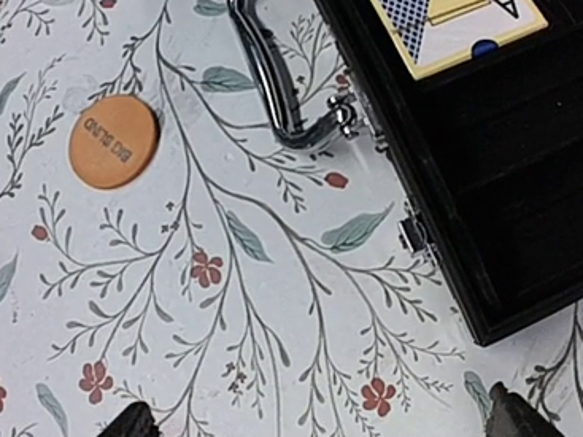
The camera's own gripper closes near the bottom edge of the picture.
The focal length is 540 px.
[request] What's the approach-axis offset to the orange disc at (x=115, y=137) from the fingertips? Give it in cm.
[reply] 16.6 centimeters from the fingertips.
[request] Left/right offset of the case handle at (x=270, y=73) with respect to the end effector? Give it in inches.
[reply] It comes to 0.8 inches to the left.
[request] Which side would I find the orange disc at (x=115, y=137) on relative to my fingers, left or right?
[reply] For the orange disc at (x=115, y=137), it's left.
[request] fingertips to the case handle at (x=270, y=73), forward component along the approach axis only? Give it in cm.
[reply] Approx. 16.8 centimeters.
